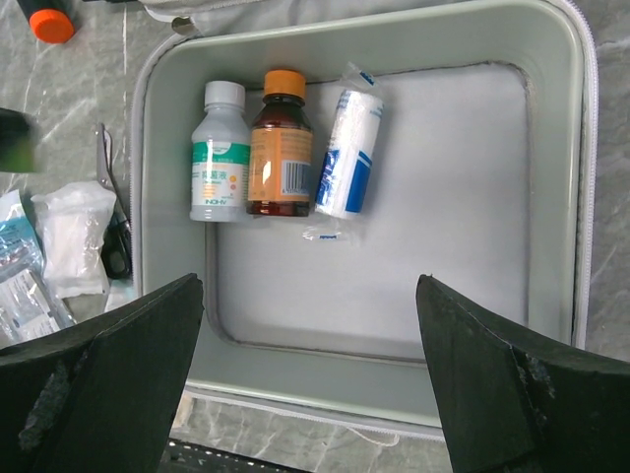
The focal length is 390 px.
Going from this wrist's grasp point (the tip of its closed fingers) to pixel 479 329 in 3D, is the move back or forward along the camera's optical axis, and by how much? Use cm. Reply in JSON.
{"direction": "back", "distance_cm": 5.9}

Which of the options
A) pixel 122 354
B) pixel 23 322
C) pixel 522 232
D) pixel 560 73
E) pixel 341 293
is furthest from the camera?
pixel 23 322

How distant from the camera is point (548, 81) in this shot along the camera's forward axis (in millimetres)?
210

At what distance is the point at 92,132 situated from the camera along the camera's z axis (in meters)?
0.365

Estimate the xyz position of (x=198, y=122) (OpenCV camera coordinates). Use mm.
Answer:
(-93, -83, 288)

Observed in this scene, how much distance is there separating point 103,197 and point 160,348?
28.9 centimetres

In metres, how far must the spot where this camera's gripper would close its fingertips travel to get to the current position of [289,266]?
0.152

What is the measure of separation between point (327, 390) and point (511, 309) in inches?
5.15

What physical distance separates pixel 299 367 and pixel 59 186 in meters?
0.304

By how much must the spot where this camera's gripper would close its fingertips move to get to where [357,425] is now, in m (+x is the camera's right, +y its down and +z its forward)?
(0.025, 0.086, 0.061)

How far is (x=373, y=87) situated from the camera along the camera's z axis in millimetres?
273

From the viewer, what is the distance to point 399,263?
27.4 cm

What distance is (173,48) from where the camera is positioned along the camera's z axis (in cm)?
23.9

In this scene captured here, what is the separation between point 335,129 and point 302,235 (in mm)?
84

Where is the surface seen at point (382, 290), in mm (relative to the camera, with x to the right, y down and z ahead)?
(43, 40, 279)

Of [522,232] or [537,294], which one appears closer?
[537,294]

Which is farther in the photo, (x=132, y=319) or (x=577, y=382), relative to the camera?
(x=132, y=319)

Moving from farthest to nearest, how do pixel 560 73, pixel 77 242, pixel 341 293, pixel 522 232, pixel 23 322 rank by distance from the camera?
pixel 23 322, pixel 77 242, pixel 341 293, pixel 522 232, pixel 560 73

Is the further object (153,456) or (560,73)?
(560,73)

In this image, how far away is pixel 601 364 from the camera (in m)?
0.065

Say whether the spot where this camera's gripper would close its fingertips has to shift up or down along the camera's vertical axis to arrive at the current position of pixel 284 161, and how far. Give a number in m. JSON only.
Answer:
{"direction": "up", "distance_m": 0.067}

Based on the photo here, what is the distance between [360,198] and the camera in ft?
0.861

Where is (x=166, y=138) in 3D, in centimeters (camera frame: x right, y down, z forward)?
(-10.6, -6.5, 26.2)

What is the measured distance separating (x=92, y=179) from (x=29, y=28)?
17.1 centimetres

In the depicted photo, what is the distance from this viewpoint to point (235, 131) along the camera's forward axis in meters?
0.271

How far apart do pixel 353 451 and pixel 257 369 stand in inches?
4.29

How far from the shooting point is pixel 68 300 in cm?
38.1
